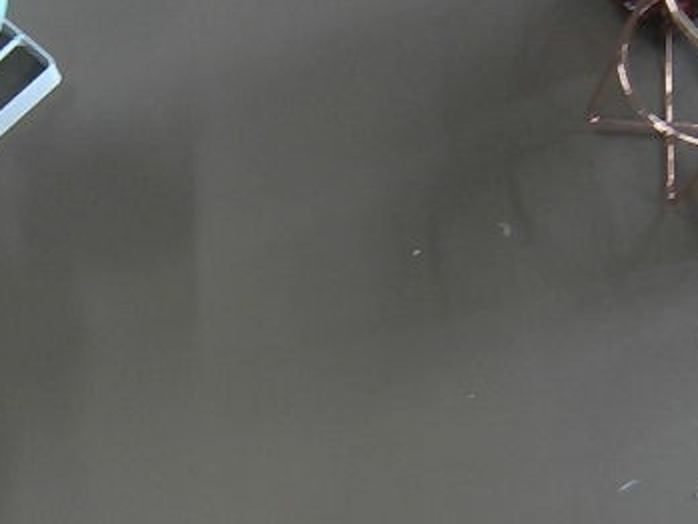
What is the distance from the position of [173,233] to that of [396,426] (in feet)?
0.481

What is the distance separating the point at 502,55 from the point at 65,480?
311 mm

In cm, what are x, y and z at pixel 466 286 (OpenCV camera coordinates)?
(5.8, 1.2, 46.1)

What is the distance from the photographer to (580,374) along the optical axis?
0.445 meters

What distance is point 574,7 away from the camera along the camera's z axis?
20.53 inches

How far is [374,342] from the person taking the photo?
449 mm

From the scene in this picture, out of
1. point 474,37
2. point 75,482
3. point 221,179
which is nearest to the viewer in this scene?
point 75,482

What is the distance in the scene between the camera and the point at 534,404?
0.439 meters

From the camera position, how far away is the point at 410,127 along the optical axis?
492 millimetres

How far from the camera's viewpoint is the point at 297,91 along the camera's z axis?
1.638 feet

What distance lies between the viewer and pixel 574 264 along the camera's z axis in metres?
0.466

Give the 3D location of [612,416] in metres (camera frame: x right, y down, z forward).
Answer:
(0.124, 0.073, 0.438)

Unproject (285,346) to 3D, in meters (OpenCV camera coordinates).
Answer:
(-0.030, 0.041, 0.447)

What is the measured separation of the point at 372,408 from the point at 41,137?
0.221 meters

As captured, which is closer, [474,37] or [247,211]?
[247,211]

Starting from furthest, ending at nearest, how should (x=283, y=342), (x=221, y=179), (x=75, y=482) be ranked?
(x=221, y=179) → (x=283, y=342) → (x=75, y=482)

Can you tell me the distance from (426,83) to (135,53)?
155 mm

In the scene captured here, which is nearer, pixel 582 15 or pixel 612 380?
pixel 612 380

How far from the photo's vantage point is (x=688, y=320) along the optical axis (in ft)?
1.499

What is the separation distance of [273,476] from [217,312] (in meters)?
0.085

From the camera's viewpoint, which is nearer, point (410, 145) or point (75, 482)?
point (75, 482)

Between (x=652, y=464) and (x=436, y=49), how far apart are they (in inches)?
9.48

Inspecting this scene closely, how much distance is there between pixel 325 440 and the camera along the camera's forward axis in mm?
430
